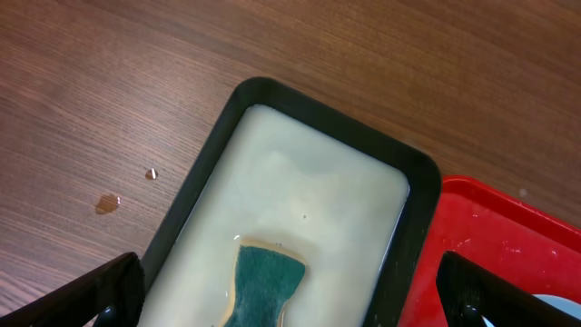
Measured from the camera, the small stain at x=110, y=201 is 24.4 cm away.
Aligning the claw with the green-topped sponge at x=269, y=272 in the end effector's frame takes 1.8 cm to the left and 11.7 cm down.
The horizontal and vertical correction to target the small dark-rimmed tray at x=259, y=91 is 2.7 cm to the left and 1.7 cm up.
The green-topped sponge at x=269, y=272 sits 16.1 cm from the gripper's fingertips.
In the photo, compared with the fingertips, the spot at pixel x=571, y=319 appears lower.
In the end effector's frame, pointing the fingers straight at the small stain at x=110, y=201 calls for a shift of 15.1 cm to the left and 6.3 cm down.
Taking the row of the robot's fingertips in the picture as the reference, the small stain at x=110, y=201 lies above it.
